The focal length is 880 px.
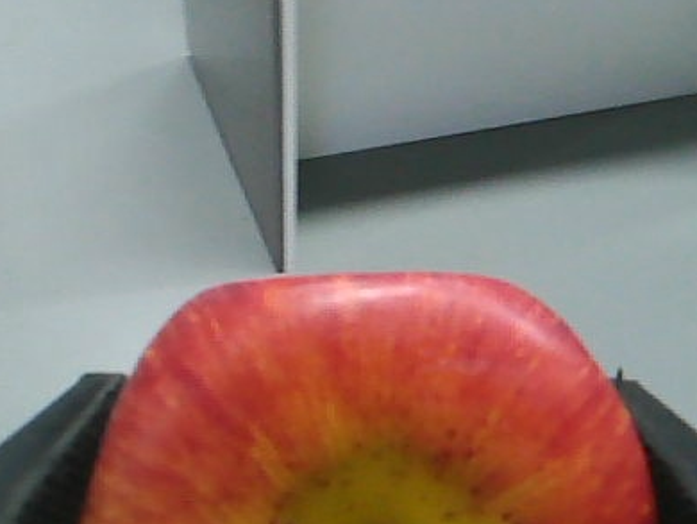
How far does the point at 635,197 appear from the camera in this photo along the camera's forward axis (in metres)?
1.786

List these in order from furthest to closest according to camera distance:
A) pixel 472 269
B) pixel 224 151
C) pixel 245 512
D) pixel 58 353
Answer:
pixel 224 151, pixel 472 269, pixel 58 353, pixel 245 512

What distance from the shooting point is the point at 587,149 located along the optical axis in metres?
1.903

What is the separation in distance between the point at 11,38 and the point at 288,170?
1115 mm

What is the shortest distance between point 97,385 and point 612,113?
2.032 metres

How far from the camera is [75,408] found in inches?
4.45

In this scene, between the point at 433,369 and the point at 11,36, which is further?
the point at 11,36

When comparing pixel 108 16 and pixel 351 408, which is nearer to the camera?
pixel 351 408

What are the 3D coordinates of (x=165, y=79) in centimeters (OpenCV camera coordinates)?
(-42.2, -42.3, 203.6)

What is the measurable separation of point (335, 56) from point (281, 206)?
371 mm

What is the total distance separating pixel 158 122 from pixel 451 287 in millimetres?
1876

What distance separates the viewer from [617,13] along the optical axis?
1.844 metres

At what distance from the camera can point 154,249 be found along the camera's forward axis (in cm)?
162.1

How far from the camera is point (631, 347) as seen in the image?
58.68 inches

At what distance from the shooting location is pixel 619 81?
1.981 metres

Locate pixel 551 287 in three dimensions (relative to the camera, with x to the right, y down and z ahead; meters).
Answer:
(0.365, 0.045, 1.587)

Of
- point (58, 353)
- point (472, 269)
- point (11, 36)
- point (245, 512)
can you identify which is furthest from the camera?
point (11, 36)

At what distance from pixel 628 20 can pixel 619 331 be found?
2.436 ft

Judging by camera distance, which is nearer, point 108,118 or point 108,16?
point 108,118

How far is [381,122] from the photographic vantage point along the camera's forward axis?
1833 millimetres

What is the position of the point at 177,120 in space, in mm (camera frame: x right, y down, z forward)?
(-371, -309, 1921)

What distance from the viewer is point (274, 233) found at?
1577 millimetres

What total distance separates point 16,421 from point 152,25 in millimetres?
1358
